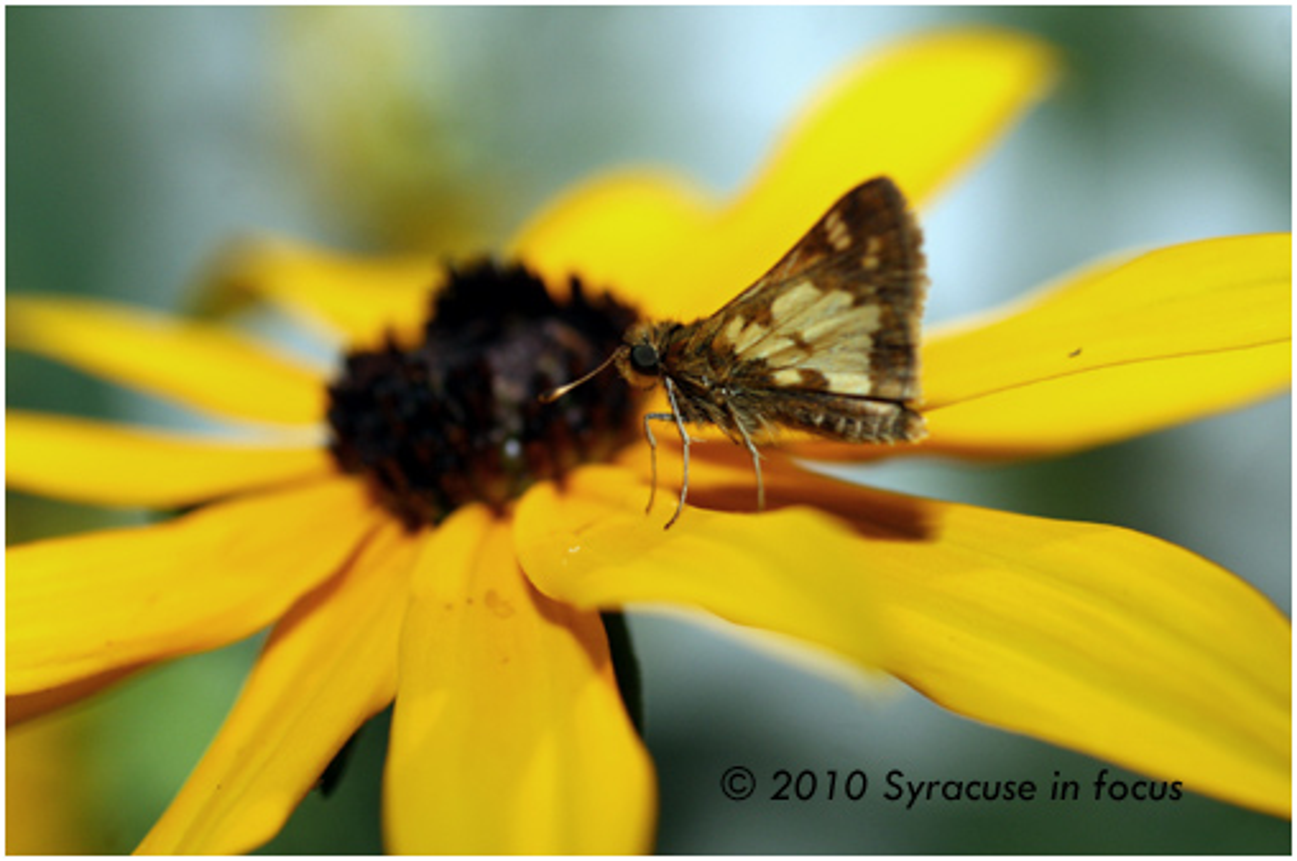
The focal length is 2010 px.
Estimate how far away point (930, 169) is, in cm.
12.4
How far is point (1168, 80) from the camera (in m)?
0.141
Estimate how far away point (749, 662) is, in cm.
14.1
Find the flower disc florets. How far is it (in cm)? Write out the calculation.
Pixel: (483, 397)
Endpoints: (338, 461), (634, 318)
Apparent size = sqrt((634 - 338)^2 + (461 - 318)^2) = 329 px
True size ≈ 1.8 cm
Depth = focal length * true size / apparent size = 2010 * 1.8 / 329 = 11.0 cm
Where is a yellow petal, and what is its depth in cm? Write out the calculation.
Pixel: (961, 611)
Endpoints: (524, 504), (1282, 696)
Apparent size = sqrt((1282 - 524)^2 + (696 - 504)^2) = 782 px
True size ≈ 3.3 cm
Depth = focal length * true size / apparent size = 2010 * 3.3 / 782 = 8.5 cm
